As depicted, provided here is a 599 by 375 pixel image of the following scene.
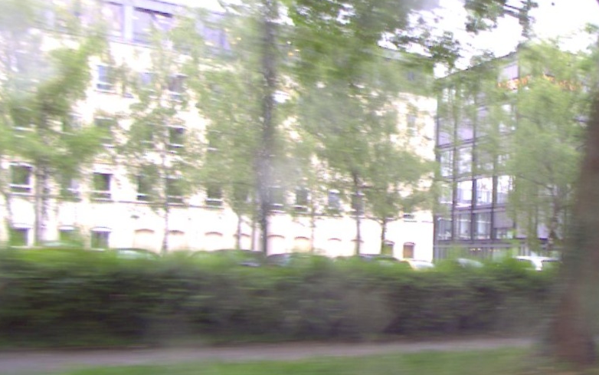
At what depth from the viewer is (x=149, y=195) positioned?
48003mm

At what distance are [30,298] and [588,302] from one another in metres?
8.82

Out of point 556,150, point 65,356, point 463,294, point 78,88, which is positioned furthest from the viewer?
point 556,150

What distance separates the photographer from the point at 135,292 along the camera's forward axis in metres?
13.1

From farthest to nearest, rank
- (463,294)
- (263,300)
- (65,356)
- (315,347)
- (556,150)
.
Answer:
(556,150), (463,294), (263,300), (315,347), (65,356)

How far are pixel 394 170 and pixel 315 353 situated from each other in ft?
74.6

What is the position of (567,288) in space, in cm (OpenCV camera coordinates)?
(377, 134, 1012)

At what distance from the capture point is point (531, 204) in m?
36.5

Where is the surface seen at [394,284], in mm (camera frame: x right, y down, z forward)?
(1885, 1824, 14829)

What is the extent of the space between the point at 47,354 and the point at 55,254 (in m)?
2.00

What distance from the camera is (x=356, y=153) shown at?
3200 centimetres

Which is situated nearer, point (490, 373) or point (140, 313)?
point (490, 373)

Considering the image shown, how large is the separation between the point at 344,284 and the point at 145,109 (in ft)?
104

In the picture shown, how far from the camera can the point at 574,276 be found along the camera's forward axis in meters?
10.1

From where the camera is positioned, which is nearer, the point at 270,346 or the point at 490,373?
the point at 490,373

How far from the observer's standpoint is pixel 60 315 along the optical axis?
1303 centimetres

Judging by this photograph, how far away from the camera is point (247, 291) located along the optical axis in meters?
13.8

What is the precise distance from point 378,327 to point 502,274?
3.19 meters

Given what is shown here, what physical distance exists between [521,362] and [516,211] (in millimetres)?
24506

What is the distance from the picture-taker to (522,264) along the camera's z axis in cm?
1648

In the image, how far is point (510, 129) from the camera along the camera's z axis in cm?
3554

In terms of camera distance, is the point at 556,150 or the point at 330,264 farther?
the point at 556,150

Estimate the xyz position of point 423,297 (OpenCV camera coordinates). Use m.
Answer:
(2.54, 2.16, 15.33)
